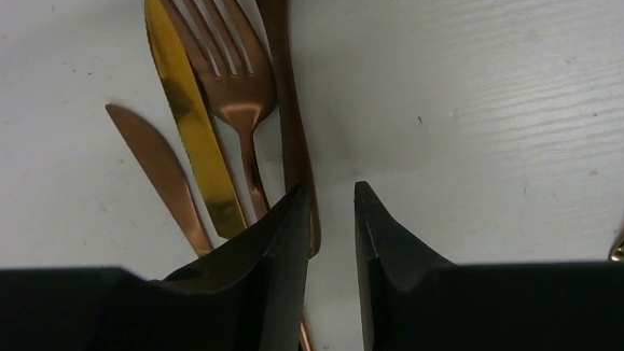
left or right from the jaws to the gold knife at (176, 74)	Left
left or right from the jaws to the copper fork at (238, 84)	Left
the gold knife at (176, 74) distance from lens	14.8cm
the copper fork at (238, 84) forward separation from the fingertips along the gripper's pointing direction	2.7cm
